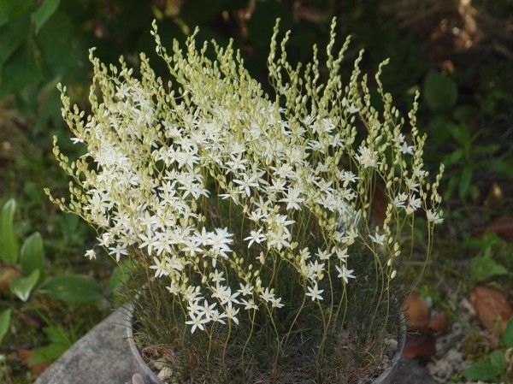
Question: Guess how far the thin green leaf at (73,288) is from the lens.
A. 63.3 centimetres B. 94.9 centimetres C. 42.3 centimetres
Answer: B

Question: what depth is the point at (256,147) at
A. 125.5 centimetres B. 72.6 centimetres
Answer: B

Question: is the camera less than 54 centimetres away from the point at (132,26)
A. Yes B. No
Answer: B

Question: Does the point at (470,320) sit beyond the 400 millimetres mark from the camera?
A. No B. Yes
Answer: B

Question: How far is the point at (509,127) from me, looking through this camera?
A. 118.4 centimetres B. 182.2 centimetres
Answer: A

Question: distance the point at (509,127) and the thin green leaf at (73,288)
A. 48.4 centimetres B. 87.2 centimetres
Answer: A

